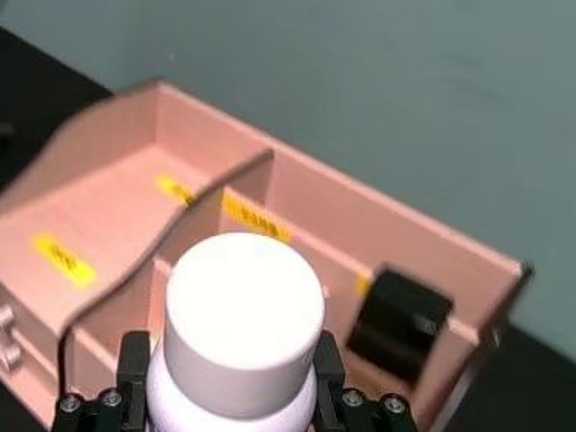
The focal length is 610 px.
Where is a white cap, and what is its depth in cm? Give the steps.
Pixel: (245, 307)
Opposite edges: (237, 417), (250, 232)
Apparent size = √((250 - 237)² + (417 - 232)²) = 185 px
Real size ≈ 4.0 cm
Distance = focal length · real size / apparent size = 610 · 4.0 / 185 = 13.2 cm
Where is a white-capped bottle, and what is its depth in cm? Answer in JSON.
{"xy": [231, 381], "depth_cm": 12.1}
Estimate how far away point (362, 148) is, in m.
0.529
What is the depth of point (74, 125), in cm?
40.2
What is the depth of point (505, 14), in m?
0.413
